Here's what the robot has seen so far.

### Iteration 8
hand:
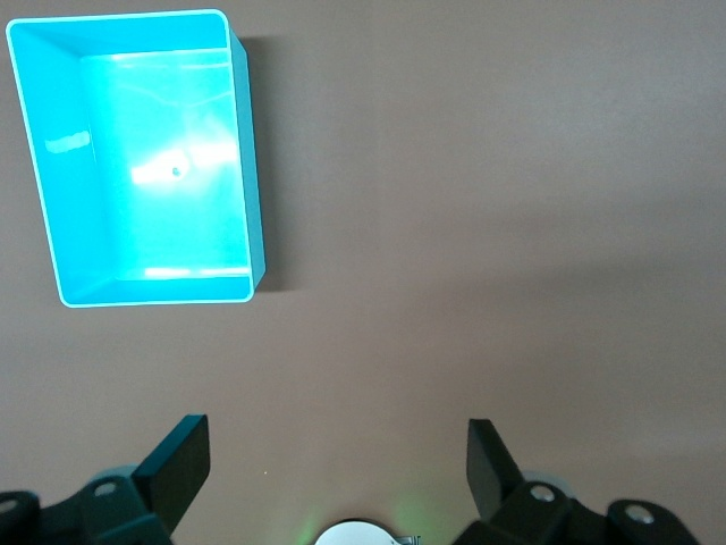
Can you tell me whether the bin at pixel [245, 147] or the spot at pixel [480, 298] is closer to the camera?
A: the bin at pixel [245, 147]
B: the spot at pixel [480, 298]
A

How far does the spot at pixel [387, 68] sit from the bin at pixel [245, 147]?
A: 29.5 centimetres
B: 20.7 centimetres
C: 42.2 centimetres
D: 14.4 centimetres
B

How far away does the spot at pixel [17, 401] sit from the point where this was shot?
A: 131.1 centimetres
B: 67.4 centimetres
B


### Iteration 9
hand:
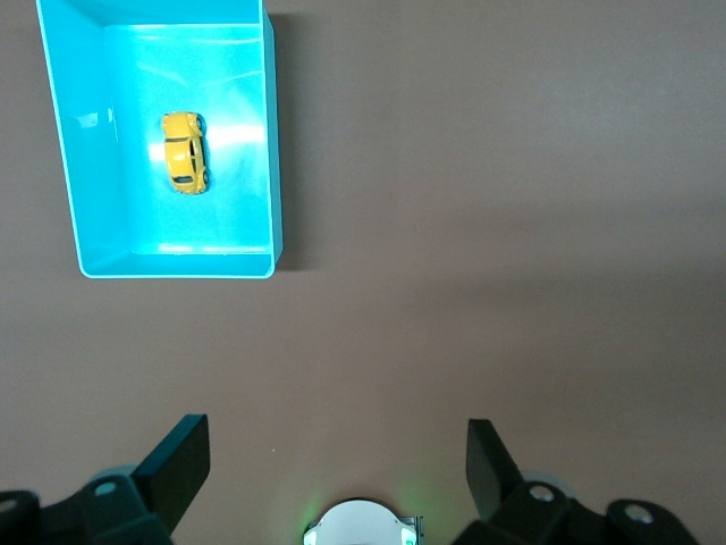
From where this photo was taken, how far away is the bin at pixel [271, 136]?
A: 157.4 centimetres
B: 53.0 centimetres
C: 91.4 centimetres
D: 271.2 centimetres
B

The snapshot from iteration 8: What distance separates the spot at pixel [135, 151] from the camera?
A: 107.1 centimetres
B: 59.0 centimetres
B

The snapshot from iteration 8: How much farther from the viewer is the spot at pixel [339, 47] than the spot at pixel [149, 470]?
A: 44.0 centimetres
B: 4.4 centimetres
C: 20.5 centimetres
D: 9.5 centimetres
A

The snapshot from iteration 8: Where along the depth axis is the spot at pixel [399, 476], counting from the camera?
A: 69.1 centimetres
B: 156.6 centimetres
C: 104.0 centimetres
A

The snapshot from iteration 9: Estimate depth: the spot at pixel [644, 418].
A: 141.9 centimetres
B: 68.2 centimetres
B

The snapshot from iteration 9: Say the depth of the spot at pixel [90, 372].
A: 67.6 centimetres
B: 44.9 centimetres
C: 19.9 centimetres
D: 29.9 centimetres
A

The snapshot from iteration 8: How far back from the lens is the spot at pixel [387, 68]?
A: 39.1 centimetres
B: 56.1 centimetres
B

